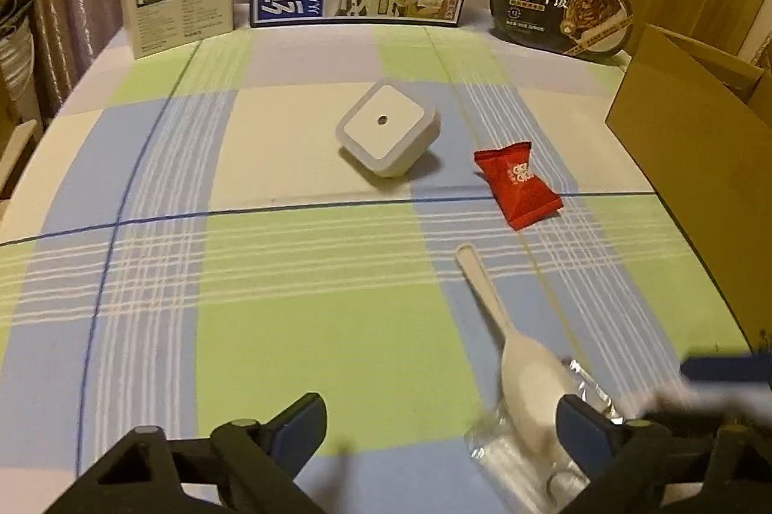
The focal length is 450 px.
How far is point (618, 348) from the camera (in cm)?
26.7
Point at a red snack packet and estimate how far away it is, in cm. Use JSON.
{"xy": [518, 187], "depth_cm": 31.7}
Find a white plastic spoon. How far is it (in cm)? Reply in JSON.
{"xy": [515, 354], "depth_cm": 21.2}
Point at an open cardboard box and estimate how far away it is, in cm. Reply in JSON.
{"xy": [751, 175], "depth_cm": 27.0}
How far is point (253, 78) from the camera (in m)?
0.379
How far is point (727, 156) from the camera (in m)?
0.290
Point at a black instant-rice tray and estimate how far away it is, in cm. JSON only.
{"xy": [565, 11], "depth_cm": 50.7}
